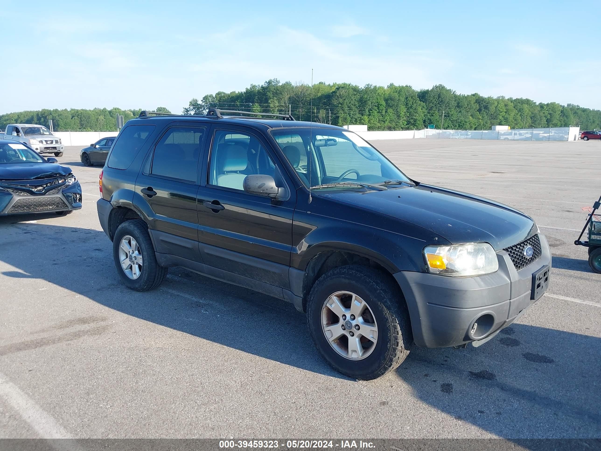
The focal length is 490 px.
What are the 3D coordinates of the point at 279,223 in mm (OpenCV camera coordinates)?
(-176, -12, 4016)

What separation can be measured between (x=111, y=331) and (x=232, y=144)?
2053 mm

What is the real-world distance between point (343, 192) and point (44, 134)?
94.6 feet

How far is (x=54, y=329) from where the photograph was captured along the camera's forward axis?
451 cm

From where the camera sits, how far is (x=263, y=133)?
4.36 meters

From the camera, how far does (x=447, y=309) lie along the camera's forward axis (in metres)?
3.22

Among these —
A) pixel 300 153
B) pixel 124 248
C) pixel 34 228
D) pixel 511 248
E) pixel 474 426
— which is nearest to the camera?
pixel 474 426

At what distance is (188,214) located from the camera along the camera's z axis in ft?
15.7

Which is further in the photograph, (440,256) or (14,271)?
(14,271)

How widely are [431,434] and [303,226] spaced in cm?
172

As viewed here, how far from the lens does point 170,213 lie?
197 inches

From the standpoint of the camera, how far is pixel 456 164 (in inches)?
989

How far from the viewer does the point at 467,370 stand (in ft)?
12.4

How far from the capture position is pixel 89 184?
15352 mm

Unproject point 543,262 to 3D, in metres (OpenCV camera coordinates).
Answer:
(1.95, 0.29, 3.92)

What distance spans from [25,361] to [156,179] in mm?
2136

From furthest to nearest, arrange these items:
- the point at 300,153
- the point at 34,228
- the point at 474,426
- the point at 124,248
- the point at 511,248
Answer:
the point at 34,228 → the point at 124,248 → the point at 300,153 → the point at 511,248 → the point at 474,426

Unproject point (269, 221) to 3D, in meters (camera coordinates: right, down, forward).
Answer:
(-0.26, -0.03, 4.09)

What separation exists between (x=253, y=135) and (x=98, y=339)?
7.48ft

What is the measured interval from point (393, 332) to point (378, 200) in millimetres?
1059

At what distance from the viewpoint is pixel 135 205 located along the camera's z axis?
17.7 ft

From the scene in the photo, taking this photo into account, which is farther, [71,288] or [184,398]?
[71,288]

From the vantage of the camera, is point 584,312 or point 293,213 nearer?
point 293,213
